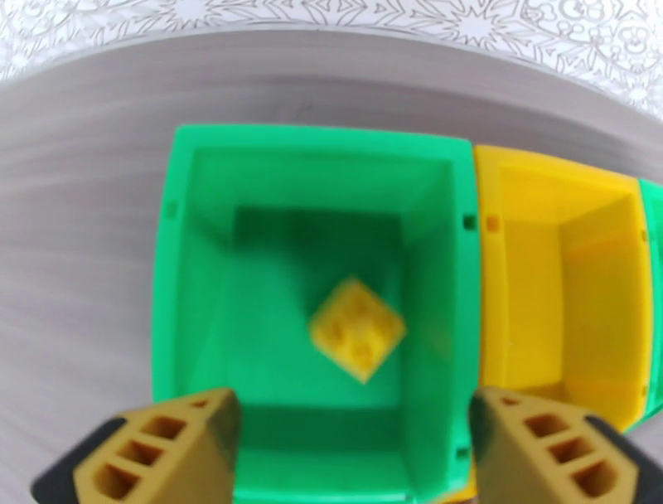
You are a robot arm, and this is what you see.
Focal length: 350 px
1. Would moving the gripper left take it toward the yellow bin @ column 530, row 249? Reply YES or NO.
NO.
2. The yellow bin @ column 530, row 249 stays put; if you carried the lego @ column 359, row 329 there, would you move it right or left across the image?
right
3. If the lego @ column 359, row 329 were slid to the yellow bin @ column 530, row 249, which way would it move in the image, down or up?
up
